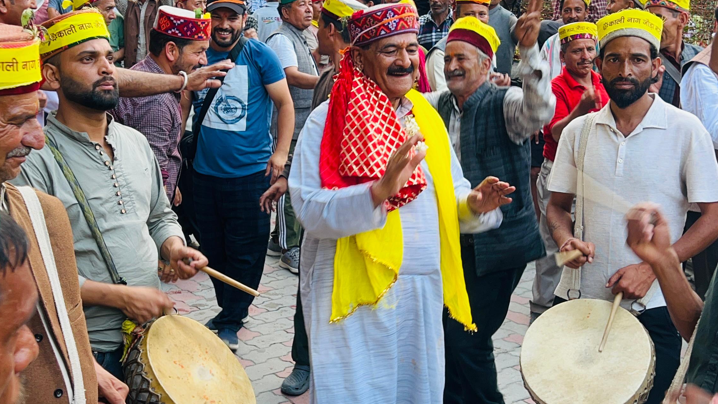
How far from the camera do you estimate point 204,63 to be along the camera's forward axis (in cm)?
571

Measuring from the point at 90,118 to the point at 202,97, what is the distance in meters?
3.24

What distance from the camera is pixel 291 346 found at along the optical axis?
20.6 feet

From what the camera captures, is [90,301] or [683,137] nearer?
[90,301]

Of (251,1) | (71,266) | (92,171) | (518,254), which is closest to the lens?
(71,266)

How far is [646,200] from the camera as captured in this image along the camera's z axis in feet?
13.4

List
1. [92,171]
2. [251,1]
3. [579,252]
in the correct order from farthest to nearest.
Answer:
[251,1] > [579,252] > [92,171]

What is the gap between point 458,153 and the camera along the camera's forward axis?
4.90m

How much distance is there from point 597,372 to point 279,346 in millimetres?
3230

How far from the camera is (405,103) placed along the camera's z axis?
3878mm

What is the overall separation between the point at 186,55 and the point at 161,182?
6.61 ft

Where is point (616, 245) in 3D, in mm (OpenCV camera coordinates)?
(1170, 198, 4053)

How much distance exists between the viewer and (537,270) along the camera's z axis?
6.53 metres

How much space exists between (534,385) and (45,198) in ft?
6.65

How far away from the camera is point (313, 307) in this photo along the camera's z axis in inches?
143

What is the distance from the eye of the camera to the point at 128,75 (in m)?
5.09

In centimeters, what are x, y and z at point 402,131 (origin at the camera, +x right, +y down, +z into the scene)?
(18, -29, 368)

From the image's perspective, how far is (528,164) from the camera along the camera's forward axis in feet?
16.1

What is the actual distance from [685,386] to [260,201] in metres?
3.89

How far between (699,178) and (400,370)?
1.61m

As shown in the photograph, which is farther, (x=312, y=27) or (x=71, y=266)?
(x=312, y=27)

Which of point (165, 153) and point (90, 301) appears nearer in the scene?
point (90, 301)

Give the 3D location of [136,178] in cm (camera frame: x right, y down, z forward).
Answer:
(-88, -9, 347)
